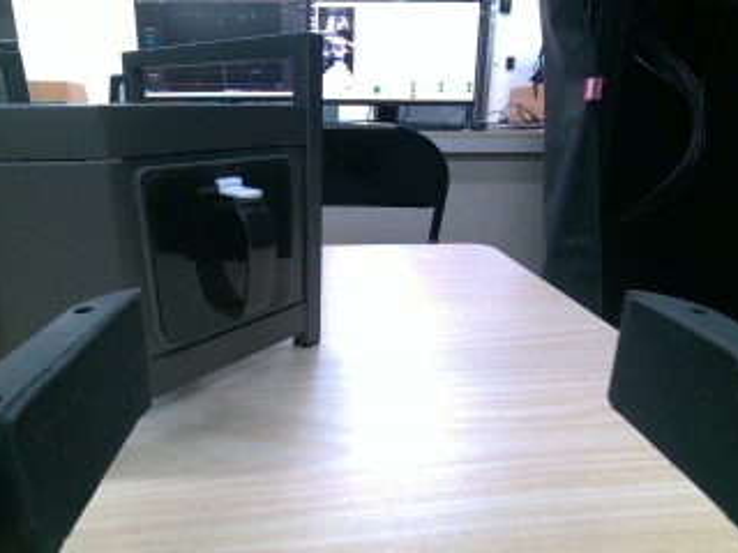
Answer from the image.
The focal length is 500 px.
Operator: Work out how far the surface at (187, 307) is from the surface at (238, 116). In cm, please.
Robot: 5
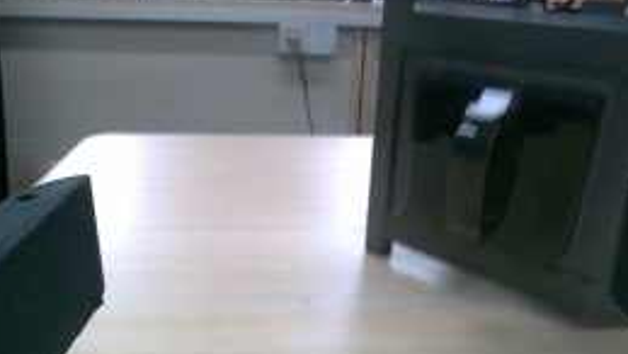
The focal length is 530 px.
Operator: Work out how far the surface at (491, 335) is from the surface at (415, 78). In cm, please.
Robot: 11
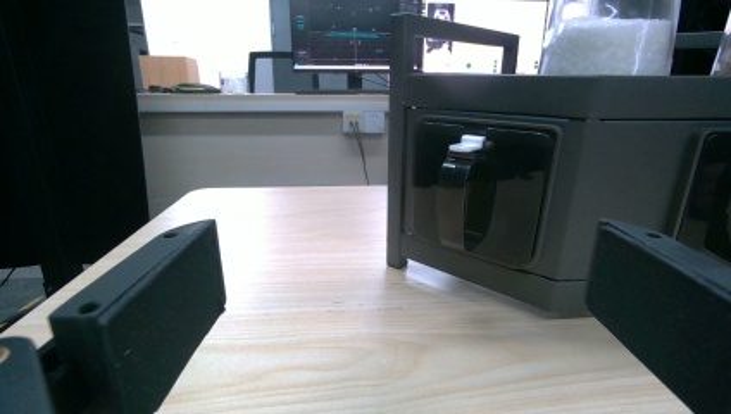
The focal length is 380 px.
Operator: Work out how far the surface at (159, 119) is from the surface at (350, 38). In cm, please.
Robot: 90
